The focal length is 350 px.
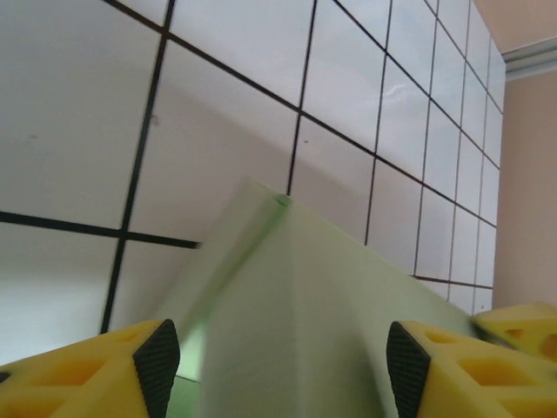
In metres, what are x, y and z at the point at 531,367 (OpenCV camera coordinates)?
(0.049, 0.030, 0.065)

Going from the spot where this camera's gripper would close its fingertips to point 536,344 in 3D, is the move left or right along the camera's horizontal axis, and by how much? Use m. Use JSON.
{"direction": "right", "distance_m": 0.116}

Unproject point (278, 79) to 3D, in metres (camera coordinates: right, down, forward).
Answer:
(0.001, -0.084, 0.221)

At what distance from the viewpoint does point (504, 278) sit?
584 millimetres

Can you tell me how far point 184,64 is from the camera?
0.175m

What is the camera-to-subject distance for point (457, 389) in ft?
0.195

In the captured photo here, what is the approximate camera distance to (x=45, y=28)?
134 mm

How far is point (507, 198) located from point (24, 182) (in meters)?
0.697

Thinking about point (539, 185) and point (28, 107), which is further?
point (539, 185)

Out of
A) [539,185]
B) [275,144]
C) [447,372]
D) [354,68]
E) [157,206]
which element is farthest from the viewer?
[539,185]

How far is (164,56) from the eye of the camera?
0.168 meters

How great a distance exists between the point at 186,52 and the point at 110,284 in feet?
0.392

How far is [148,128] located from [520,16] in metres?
0.658

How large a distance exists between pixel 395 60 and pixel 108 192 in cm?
29.3

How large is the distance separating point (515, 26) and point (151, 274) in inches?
27.66

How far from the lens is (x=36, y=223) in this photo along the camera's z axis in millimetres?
132

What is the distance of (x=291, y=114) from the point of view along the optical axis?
0.230 meters

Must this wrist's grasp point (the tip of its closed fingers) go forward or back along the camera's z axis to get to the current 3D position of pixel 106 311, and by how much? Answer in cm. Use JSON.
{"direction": "forward", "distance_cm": 5.6}

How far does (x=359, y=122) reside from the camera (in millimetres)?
286

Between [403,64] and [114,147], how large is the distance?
297mm

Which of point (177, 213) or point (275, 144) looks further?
point (275, 144)

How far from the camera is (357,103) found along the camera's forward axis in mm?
283

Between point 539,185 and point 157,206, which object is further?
point 539,185

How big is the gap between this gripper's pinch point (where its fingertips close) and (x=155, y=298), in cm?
9.4

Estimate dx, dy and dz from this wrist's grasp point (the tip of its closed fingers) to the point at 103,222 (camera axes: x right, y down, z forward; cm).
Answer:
(-7.7, -2.9, 5.5)

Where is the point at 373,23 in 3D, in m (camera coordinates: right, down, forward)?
(0.085, -0.165, 0.301)

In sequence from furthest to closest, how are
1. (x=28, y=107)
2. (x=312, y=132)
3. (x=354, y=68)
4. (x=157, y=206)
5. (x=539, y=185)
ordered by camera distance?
(x=539, y=185) → (x=354, y=68) → (x=312, y=132) → (x=157, y=206) → (x=28, y=107)
